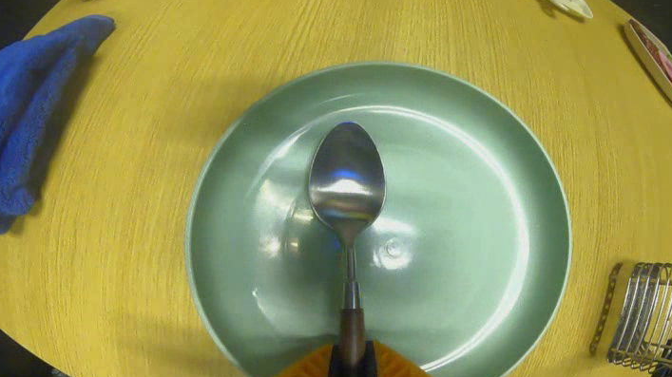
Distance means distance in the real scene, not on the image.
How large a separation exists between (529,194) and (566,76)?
0.170m

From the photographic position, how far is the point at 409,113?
0.166m

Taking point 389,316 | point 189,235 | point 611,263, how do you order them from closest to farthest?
point 189,235
point 389,316
point 611,263

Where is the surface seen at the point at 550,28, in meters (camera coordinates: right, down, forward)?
(0.224, -0.212, 0.222)

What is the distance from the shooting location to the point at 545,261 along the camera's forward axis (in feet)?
0.489

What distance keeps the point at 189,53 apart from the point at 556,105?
288 millimetres

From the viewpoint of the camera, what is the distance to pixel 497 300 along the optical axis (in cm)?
15.2

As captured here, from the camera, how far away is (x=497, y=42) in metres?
0.205

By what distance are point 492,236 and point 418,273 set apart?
0.052 meters

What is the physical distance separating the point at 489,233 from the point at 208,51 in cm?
23.0

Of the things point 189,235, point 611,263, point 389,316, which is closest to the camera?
point 189,235

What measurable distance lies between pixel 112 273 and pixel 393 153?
0.632 feet

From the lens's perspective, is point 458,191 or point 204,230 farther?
point 458,191

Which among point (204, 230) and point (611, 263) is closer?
point (204, 230)

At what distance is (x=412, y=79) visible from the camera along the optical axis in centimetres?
15.5

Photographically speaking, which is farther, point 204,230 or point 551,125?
point 551,125

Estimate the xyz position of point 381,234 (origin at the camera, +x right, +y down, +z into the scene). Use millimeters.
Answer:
(24, 27, 159)

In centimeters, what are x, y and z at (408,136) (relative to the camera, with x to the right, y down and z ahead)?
(4.0, -3.4, 16.7)

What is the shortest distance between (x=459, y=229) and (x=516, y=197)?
0.146 ft

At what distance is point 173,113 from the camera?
171 millimetres

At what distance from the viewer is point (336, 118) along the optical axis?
163mm

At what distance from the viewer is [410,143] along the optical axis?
0.547 feet

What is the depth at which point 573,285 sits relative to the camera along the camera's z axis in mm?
168
